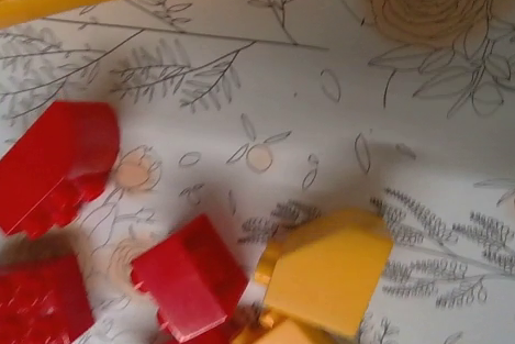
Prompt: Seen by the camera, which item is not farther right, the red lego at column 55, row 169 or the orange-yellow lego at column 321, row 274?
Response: the red lego

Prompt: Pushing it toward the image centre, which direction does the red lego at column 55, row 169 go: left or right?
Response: right

